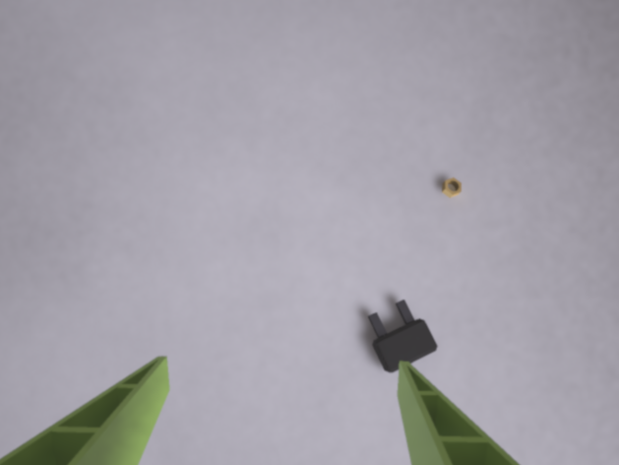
Prompt: depth of the nut seen at (x=456, y=185) relative to the plug seen at (x=402, y=340), how much more
(Unit: mm) Digits only.
Response: 49

Prompt: From the nut seen at (x=456, y=185), how far is the plug seen at (x=402, y=340) in mm? Digits only.
Response: 130

Prompt: Depth comparison between point (x=235, y=446) and point (x=421, y=99): which is farther?
Response: point (x=421, y=99)

Prompt: how far away is point (x=278, y=113) from the camera in this shot
(Unit: mm) Digits only.
Response: 356

Prompt: Please give distance of point (x=235, y=446) from point (x=603, y=154). (Unit: mm) Digits only.
Response: 366

Prompt: depth of point (x=184, y=112)
(Unit: mm) Digits only.
Response: 348

Prompt: Less than 710 millimetres between the lens and point (x=603, y=154)? (yes/no)
Response: yes

Prompt: At what distance from the camera does point (x=211, y=27) appear in mm? Digits only.
Response: 374

